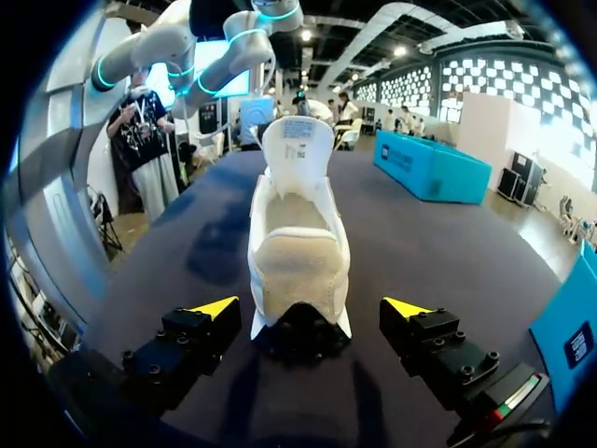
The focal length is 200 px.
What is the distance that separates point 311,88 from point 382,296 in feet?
27.239

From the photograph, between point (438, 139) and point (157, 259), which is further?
point (438, 139)

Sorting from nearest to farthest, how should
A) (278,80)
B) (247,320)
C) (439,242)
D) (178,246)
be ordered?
(247,320), (178,246), (439,242), (278,80)

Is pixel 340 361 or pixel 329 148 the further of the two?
pixel 329 148

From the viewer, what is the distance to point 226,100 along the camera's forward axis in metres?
3.459

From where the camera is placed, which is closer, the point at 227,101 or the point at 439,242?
the point at 439,242

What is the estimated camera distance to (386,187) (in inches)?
20.43

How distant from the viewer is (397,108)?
5.602 meters

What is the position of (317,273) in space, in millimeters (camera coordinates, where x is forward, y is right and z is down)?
(112, 4, 26)

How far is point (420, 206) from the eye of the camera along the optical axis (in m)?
0.421

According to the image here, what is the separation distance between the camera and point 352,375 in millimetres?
135

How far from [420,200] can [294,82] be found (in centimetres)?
808.4

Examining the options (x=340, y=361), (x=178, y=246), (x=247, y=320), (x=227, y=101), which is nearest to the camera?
(x=340, y=361)

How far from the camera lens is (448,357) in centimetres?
4.5

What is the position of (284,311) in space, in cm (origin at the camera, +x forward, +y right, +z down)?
(11.7, -1.8, 5.2)

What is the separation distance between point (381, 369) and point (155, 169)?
1722 mm

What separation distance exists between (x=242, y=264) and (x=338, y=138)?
247.7 cm

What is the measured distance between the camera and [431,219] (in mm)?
372

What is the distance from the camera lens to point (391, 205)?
0.418m

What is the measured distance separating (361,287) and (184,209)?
39.4 cm

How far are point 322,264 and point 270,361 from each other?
0.113 metres

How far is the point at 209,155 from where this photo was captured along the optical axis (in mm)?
3446

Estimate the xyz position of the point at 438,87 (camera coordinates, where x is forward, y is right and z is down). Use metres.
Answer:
(4.233, 4.282, -4.781)
